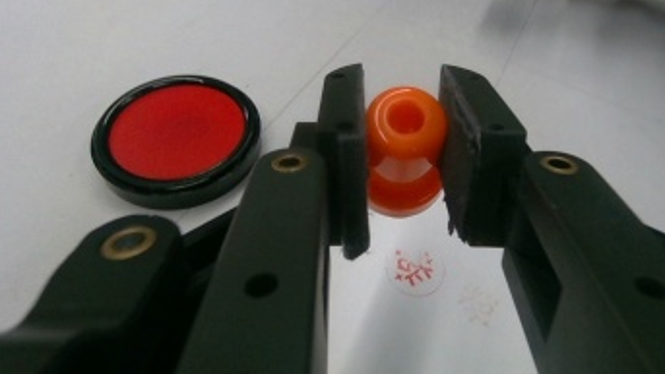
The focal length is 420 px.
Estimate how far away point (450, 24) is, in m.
0.285
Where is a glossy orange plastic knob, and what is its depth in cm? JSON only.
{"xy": [404, 113], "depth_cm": 10.3}
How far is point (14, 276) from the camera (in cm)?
14.5
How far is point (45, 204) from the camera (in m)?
0.164
